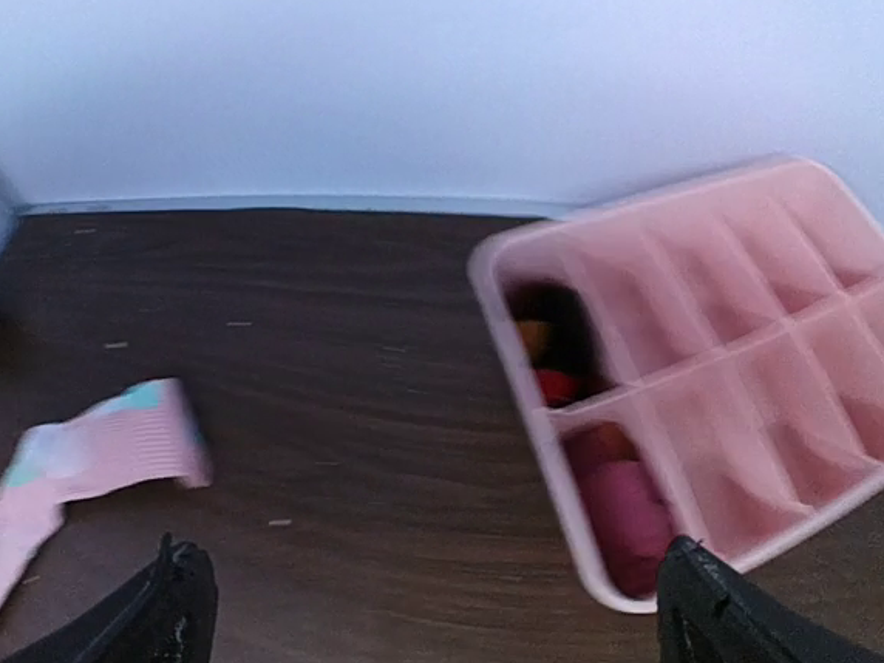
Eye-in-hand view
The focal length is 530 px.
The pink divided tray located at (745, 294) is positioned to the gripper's right.
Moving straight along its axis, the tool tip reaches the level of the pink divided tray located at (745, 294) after 0.24 m.
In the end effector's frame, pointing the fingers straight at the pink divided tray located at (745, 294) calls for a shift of 0.23 m right and 0.04 m down.
